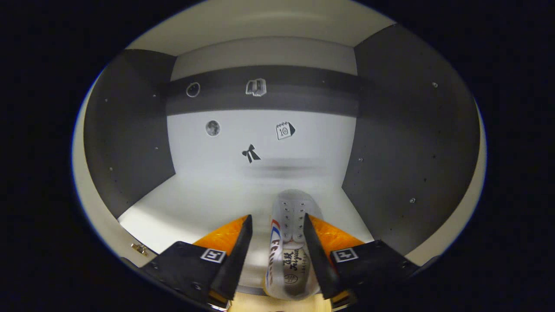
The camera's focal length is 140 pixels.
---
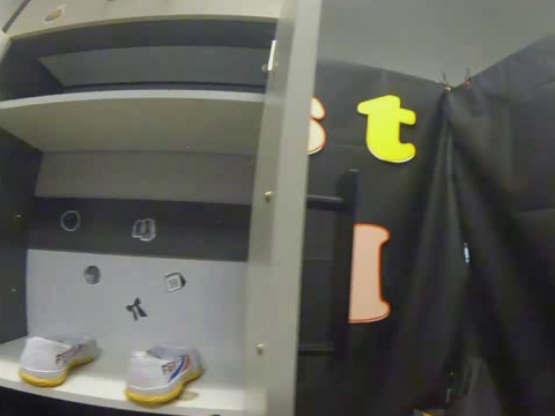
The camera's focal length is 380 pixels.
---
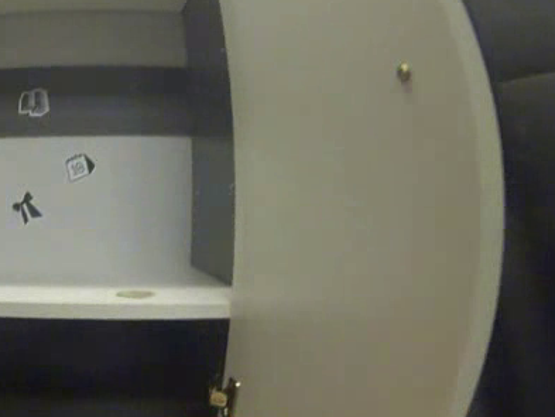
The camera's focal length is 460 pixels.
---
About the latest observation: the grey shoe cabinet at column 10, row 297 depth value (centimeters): 33
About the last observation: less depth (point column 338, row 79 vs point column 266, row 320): point column 338, row 79
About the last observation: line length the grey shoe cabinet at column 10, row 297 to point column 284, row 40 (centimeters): 32
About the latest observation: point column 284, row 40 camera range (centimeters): 30
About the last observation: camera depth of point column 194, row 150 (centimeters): 64
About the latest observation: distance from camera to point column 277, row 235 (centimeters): 32
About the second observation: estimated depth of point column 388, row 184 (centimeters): 111
